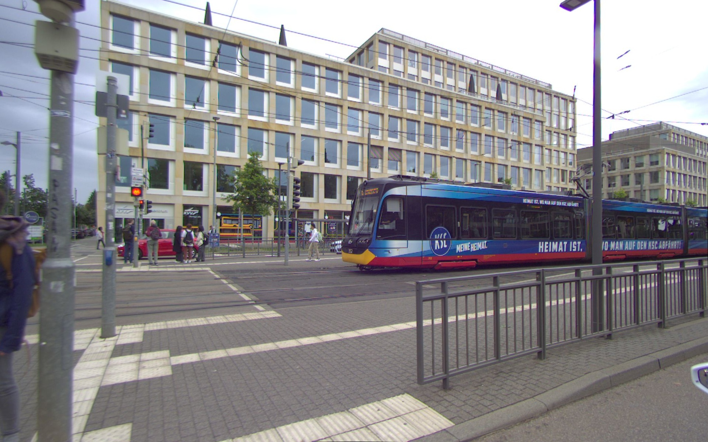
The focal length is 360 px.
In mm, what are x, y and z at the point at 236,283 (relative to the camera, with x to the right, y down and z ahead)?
(-3308, 1569, 9978)

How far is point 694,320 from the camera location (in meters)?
5.68

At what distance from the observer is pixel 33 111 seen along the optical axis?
2066mm

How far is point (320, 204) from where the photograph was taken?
38.5 metres

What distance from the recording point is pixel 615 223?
24.6m

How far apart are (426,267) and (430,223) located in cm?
173

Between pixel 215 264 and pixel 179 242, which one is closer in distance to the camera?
pixel 215 264

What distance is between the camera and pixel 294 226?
1472 inches

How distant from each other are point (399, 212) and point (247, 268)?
6012mm

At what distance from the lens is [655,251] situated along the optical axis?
22274 millimetres

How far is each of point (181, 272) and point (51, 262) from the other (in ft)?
37.3

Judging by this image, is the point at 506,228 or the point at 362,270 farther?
the point at 506,228

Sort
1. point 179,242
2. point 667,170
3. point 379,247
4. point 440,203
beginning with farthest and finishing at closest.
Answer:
1. point 667,170
2. point 179,242
3. point 440,203
4. point 379,247

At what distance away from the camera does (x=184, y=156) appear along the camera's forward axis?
3212cm

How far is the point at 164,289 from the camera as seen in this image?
29.1 feet

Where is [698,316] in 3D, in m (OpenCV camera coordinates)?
(5.66, 1.48, 6.01)

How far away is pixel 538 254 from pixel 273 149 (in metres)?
26.9

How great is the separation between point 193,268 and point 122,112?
30.6 ft

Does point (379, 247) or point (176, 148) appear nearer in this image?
point (379, 247)

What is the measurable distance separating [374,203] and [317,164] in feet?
85.1

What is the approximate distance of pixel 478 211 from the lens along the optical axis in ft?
59.1

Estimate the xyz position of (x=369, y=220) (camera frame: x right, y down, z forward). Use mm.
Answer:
(477, -108, 13721)

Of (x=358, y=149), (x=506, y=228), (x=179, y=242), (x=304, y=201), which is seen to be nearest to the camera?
(x=179, y=242)
